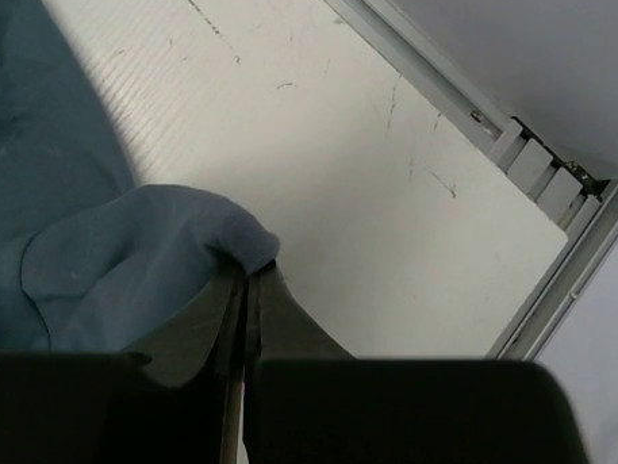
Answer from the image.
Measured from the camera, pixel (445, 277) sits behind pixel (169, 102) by 49 mm.
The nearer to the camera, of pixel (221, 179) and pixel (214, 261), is pixel (214, 261).
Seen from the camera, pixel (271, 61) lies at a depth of 290 mm.
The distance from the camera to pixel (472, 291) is 330 mm.
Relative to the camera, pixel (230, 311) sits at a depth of 100 mm.
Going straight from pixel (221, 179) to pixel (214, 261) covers 160 mm.
